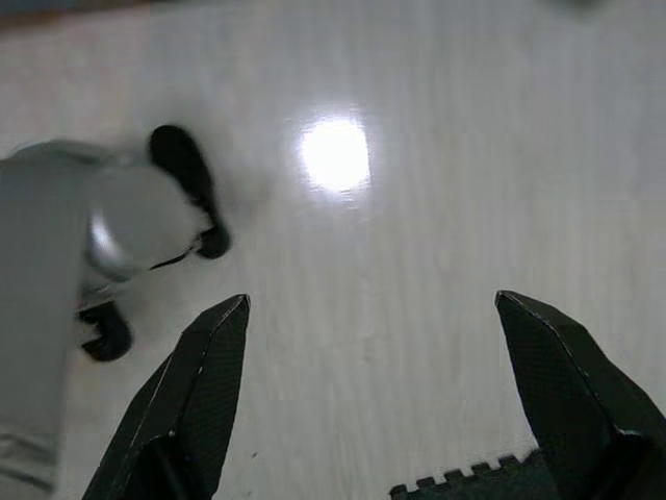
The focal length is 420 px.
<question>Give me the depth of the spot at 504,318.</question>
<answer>4.3 inches.</answer>
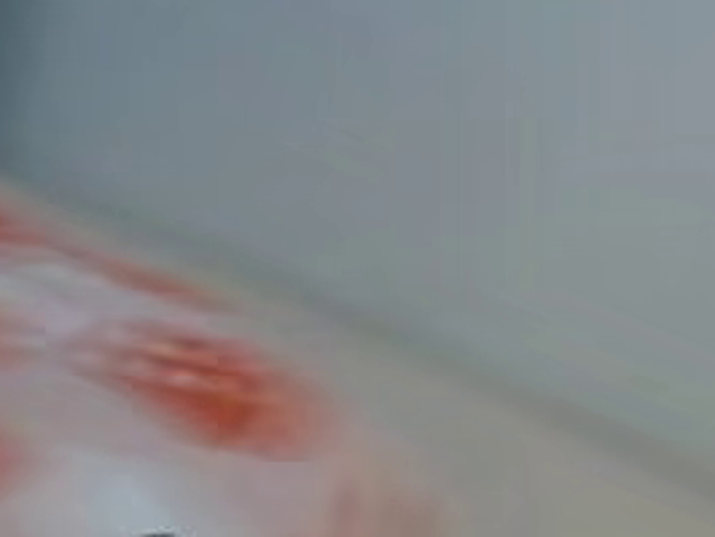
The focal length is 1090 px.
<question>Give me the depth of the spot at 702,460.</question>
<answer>31.9 inches.</answer>
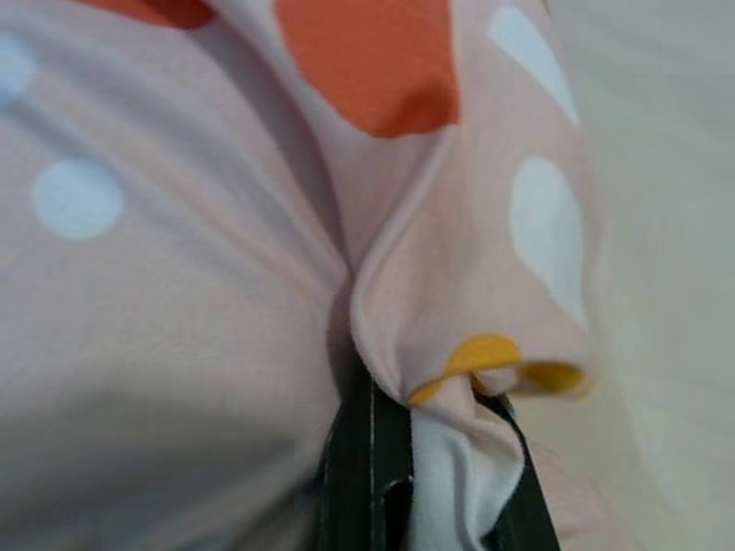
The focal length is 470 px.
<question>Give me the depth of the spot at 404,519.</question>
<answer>2.7 inches.</answer>
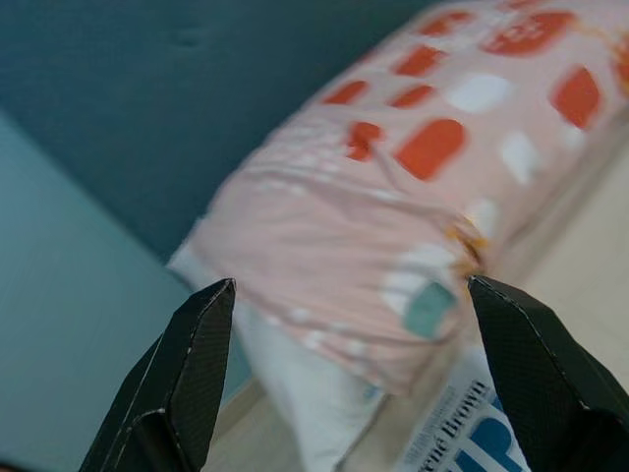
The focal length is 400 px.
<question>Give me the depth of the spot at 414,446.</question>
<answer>11.6 inches.</answer>
